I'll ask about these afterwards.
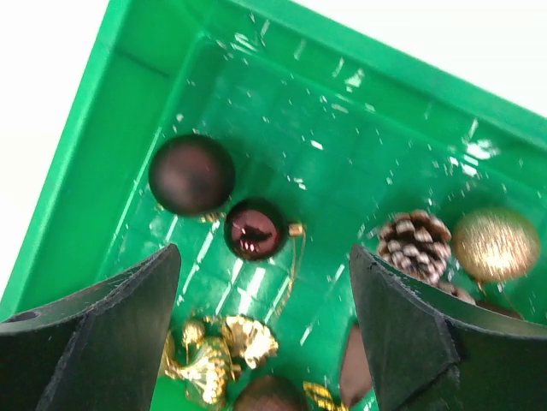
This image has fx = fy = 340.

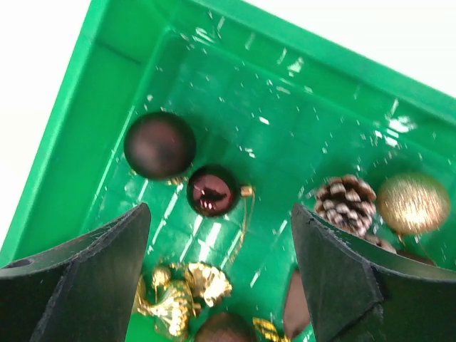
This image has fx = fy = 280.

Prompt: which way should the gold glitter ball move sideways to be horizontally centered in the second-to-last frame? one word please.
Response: left

